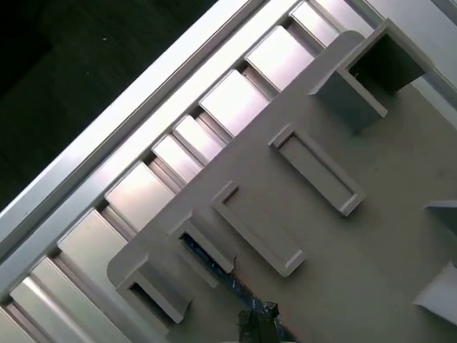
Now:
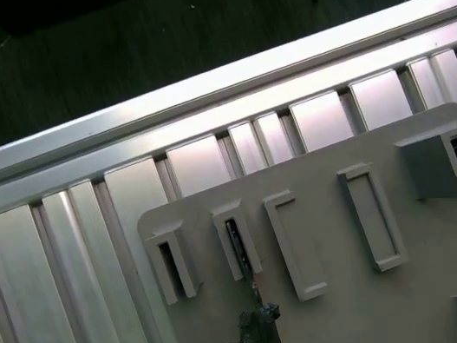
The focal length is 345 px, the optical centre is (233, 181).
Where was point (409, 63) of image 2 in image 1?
[291, 13]
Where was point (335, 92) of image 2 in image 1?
[235, 70]
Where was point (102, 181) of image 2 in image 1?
[60, 250]
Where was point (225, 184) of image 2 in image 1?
[171, 201]
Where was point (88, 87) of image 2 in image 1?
[43, 157]
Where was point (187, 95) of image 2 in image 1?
[100, 136]
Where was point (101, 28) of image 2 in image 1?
[28, 97]
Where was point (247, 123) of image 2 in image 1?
[167, 136]
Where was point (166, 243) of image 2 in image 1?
[135, 283]
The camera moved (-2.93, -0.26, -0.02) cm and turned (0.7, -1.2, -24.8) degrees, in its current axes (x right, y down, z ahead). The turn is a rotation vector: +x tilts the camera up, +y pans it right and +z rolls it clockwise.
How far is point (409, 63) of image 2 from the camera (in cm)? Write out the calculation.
In image 1: (291, 13)
Lens distortion: small
With the camera's turn undone = (291, 13) rotated by (-0.7, 1.2, 24.8) degrees = (362, 58)
Shift in x = 362 - 409 = -47 px
Pixels from centre = 362 - 233 = 129 px
Depth = (focal length × move right - pixels from centre × move ahead) / shift = (345 × (-2.93) - 129 × (-0.02)) / (-47) = (-1010.85 - (-2.58)) / (-47) = -1008.27 / (-47) = 21.5 cm
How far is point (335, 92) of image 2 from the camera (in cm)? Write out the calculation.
In image 1: (235, 70)
Lens distortion: small
With the camera's turn undone = (235, 70) rotated by (-0.7, 1.2, 24.8) degrees = (287, 87)
Shift in x = 287 - 335 = -48 px
Pixels from centre = 287 - 233 = 54 px
Depth = (focal length × move right - pixels from centre × move ahead) / shift = (345 × (-2.93) - 54 × (-0.02)) / (-48) = (-1010.85 - (-1.08)) / (-48) = -1009.77 / (-48) = 21.0 cm
